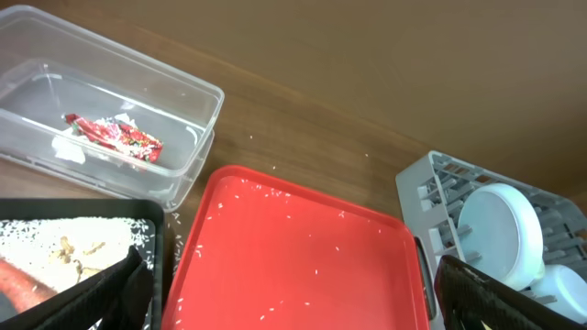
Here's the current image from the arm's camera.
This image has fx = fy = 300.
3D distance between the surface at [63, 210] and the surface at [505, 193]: 641 mm
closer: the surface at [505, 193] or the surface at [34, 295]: the surface at [34, 295]
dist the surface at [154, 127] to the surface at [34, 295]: 283 mm
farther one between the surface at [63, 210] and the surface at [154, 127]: the surface at [154, 127]
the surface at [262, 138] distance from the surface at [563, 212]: 798 mm
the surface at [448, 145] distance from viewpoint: 818 mm
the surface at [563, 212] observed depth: 762 mm
